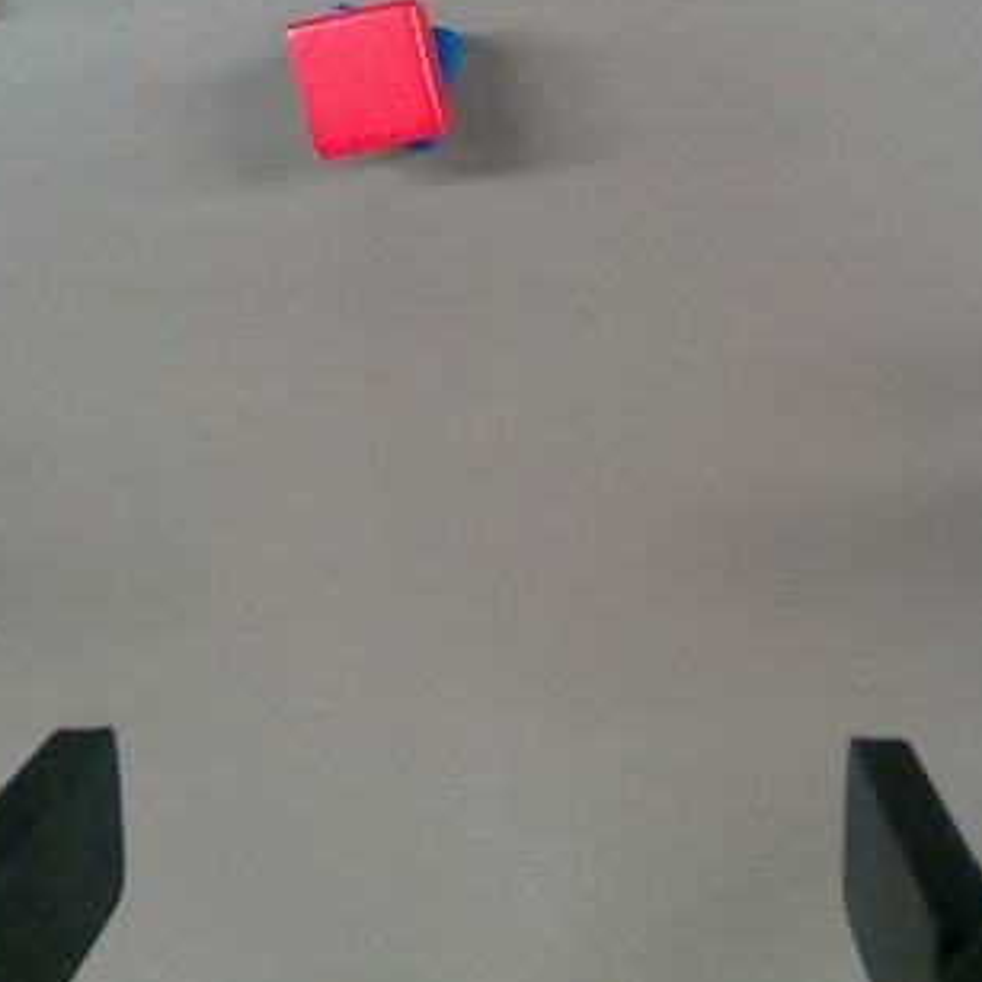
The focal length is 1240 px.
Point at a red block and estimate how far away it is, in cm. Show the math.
Pixel: (369, 78)
Opposite edges: (353, 10), (383, 148)
Apparent size = sqrt((383 - 353)^2 + (148 - 10)^2) = 141 px
True size: about 5.0 cm
Depth = focal length * true size / apparent size = 1240 * 5.0 / 141 = 44.0 cm
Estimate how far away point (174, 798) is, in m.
0.605
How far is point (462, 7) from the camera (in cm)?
53.6
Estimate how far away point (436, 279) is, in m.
0.559
